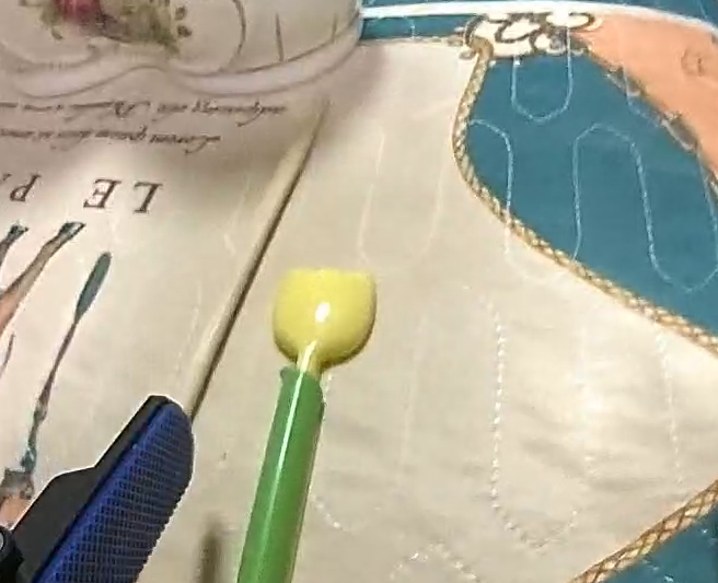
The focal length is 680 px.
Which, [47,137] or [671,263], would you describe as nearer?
[671,263]

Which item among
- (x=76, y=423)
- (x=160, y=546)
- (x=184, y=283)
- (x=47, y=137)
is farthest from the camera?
(x=47, y=137)

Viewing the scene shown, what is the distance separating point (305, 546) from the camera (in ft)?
0.428

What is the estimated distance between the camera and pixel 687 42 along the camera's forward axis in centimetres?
21.4

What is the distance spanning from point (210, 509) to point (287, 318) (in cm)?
5.0

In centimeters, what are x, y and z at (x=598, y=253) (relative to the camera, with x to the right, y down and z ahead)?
(6.1, -0.9, 16.6)

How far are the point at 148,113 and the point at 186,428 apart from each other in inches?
5.74

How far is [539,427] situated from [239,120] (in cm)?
14.0

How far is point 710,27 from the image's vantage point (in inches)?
8.75

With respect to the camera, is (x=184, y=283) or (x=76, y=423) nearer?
(x=76, y=423)

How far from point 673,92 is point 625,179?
48 millimetres

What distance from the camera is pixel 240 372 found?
15.8 centimetres

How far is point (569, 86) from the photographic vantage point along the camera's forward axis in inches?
8.20

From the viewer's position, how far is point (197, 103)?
0.743ft

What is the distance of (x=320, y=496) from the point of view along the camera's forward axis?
13.7cm

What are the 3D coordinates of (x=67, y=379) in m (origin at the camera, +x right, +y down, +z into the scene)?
(-0.075, 0.024, 0.162)

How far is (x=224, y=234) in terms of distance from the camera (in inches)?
7.33

